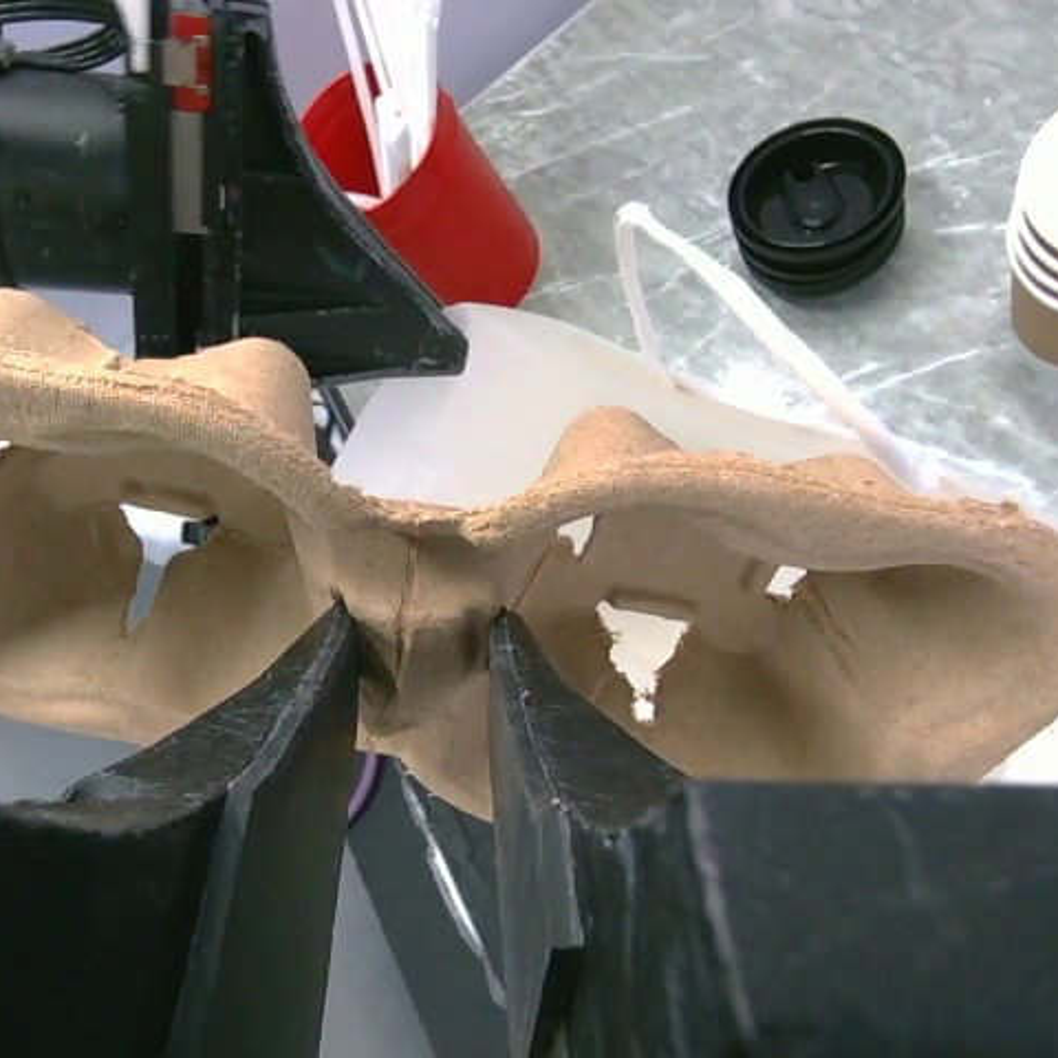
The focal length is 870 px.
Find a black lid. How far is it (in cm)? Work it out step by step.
Position in the image: (816, 192)
Endpoints: (816, 120), (816, 294)
Size in the image = 294 - 120 = 174 px
True size ≈ 9.6 cm
Depth = focal length · true size / size in the image = 870 · 9.6 / 174 = 48.0 cm
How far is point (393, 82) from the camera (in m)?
0.471
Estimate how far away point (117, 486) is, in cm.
17.9
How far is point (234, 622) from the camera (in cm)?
18.4
